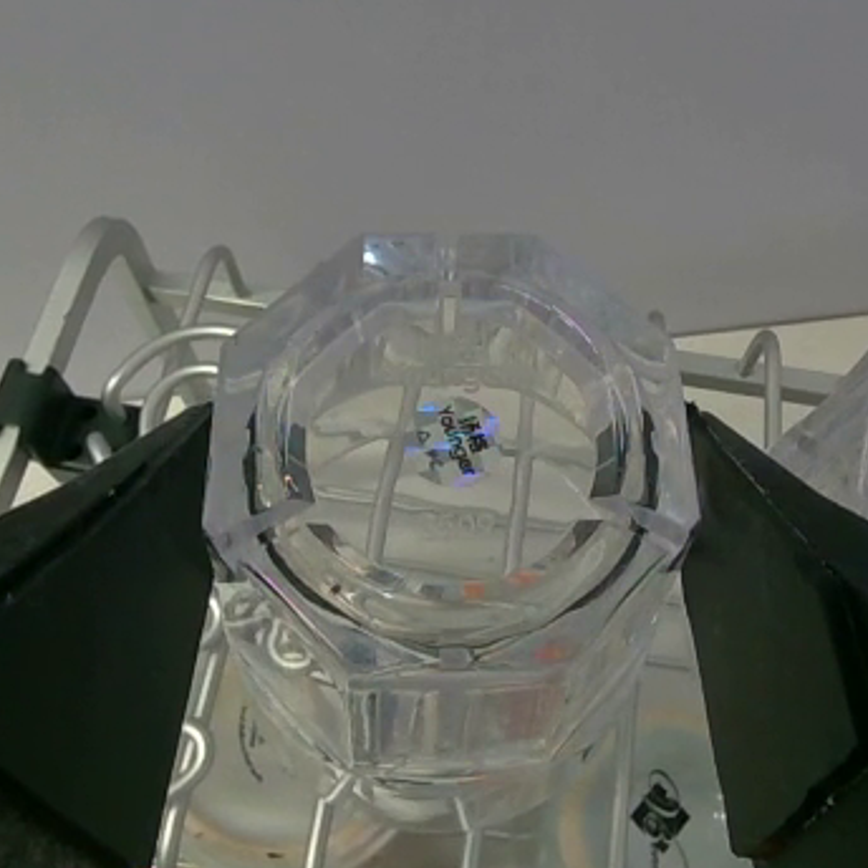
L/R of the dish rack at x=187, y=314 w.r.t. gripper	left
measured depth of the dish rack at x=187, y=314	24.8 centimeters
